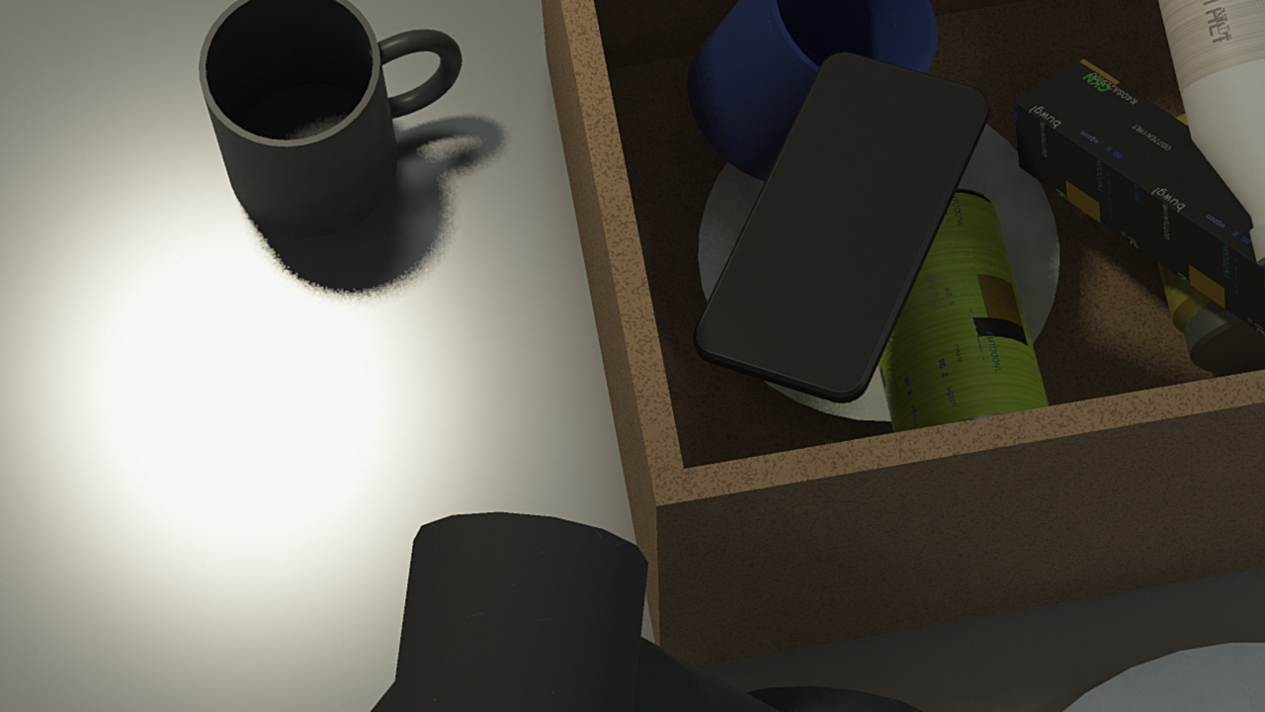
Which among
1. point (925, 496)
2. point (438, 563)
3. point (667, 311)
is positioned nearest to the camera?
point (438, 563)

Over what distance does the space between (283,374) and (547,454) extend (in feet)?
0.408

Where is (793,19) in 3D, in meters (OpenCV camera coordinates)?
(0.070, -0.148, 1.474)

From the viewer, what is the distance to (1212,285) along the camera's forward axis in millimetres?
1402

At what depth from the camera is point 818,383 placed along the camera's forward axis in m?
1.302

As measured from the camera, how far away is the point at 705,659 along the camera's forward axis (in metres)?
1.440

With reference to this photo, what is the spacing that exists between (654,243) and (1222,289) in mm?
266

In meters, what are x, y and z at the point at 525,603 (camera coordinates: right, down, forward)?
(-0.036, 0.083, 1.125)

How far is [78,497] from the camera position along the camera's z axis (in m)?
1.481

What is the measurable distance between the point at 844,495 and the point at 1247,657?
0.248 meters

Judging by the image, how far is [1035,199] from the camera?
1504 millimetres

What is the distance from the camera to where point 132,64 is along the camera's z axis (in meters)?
1.559

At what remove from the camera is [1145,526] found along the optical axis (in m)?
1.374

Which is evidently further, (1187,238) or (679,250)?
(679,250)

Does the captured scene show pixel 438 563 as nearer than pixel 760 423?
Yes

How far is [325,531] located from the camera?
1474 millimetres

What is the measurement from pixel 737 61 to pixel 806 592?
0.225m
